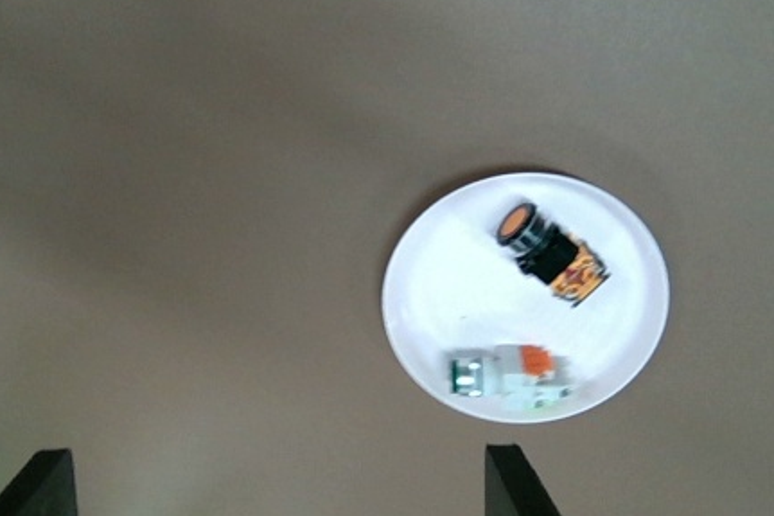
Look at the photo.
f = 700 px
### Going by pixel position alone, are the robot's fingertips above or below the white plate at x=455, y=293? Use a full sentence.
The robot's fingertips appear below the white plate at x=455, y=293 in the camera image.

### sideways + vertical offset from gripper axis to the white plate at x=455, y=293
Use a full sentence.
The gripper should go 10 cm to the right and 4 cm down.

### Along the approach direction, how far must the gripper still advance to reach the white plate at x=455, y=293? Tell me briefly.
Roughly 32 cm.

